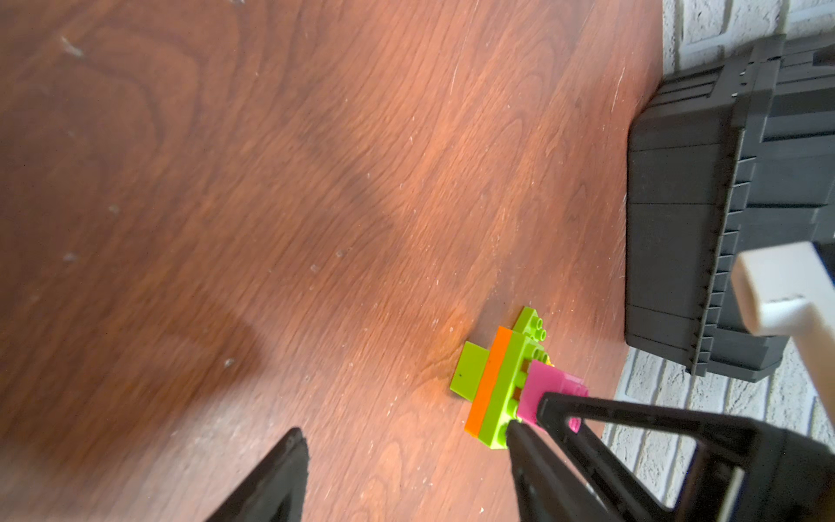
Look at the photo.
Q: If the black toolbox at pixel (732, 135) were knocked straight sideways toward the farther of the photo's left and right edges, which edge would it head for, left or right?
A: Left
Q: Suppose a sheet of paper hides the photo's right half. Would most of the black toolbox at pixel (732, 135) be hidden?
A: Yes
